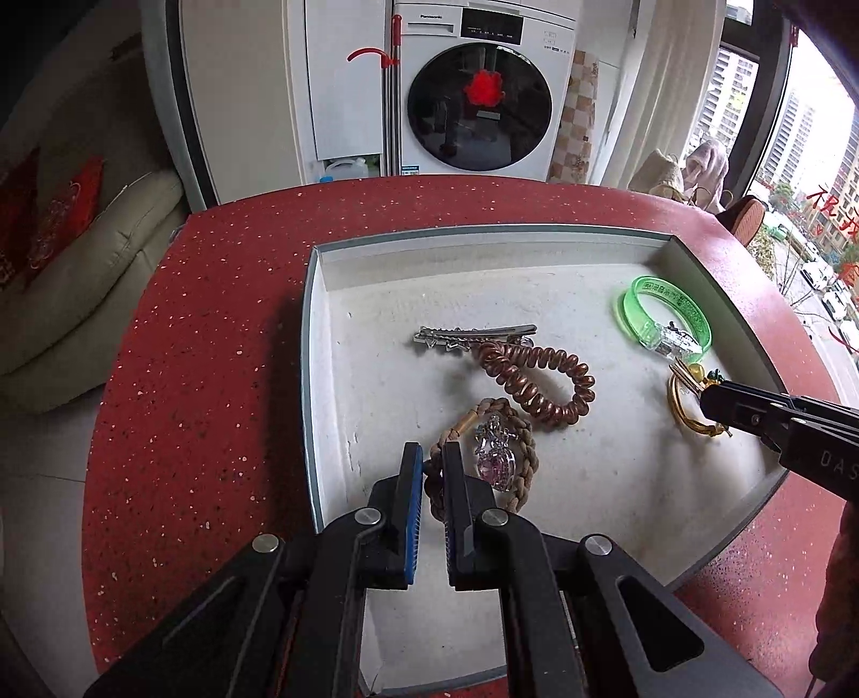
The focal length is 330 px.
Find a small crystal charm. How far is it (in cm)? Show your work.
Location: (496, 461)
Edge pixels: (475, 453), (512, 452)
Size in the image = √((512 − 475)² + (453 − 452)²) = 37 px
True size ≈ 1.6 cm
Depth = focal length × true size ÷ size in the image = 330 × 1.6 ÷ 37 = 14.3 cm
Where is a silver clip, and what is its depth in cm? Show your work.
Location: (455, 337)
Edge pixels: (413, 339), (526, 337)
Size in the image = √((526 − 413)² + (339 − 337)²) = 113 px
True size ≈ 6.0 cm
Depth = focal length × true size ÷ size in the image = 330 × 6.0 ÷ 113 = 17.5 cm
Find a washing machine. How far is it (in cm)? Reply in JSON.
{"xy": [484, 110], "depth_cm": 84.1}
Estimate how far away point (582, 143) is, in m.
1.000
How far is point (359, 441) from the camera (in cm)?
14.6
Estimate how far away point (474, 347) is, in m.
0.161
